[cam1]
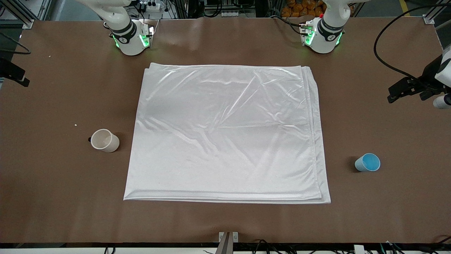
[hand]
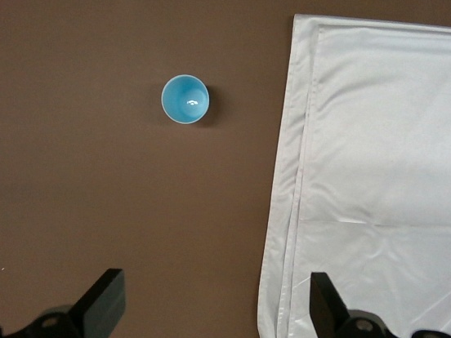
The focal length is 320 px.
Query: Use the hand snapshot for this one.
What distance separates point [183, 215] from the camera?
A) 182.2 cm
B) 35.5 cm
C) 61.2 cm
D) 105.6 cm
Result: C) 61.2 cm
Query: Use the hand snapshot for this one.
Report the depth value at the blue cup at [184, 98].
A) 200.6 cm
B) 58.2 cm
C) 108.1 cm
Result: B) 58.2 cm
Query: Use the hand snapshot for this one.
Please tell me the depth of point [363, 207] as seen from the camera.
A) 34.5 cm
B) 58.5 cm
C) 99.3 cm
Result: B) 58.5 cm
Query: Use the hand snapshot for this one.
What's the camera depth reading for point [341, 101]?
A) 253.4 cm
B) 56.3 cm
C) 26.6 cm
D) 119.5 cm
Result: B) 56.3 cm
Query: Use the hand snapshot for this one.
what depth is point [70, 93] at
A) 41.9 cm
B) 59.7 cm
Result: B) 59.7 cm
